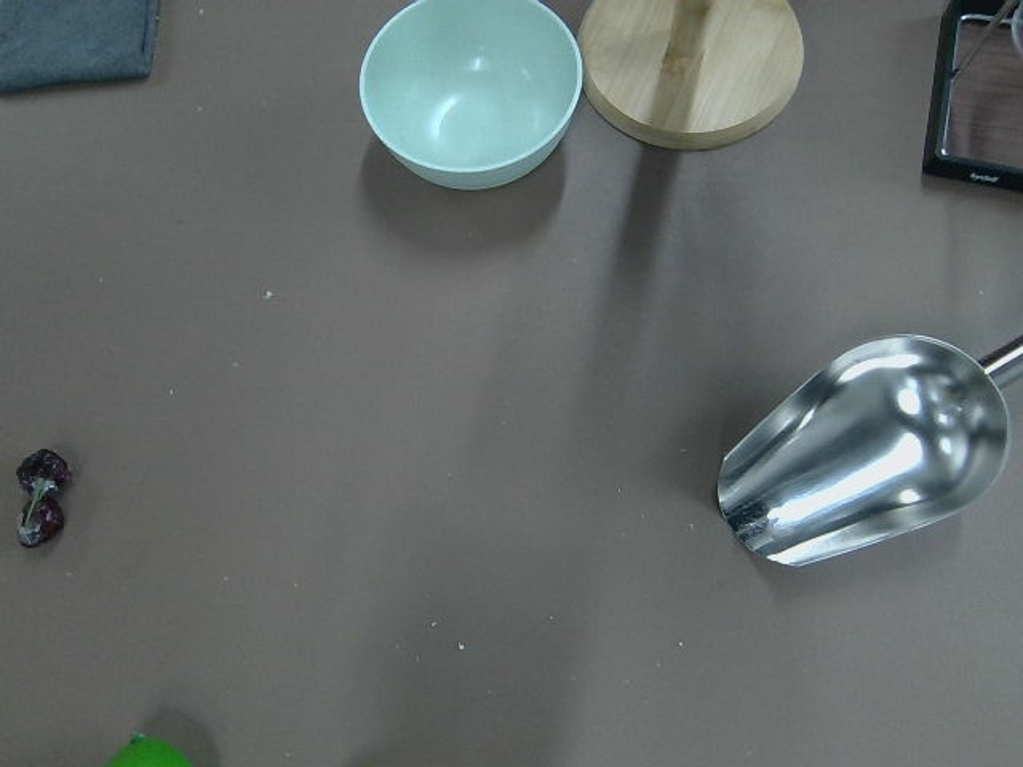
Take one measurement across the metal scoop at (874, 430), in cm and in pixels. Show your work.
Physical size ≈ 9.7 cm
Endpoints: (847, 353), (909, 529)
Size in the image = √((909 - 847)² + (529 - 353)²) = 187 px
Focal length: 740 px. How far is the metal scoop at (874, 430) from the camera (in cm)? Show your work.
Distance from the camera = focal length × physical size / size in the image = 740 × 9.7 / 187 = 38.4 cm
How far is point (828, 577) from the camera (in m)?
0.40
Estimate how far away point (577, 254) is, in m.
0.47
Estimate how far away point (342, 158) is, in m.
0.50
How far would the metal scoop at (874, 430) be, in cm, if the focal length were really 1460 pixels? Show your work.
Distance from the camera = focal length × physical size / size in the image = 1460 × 9.7 / 187 = 75.7 cm
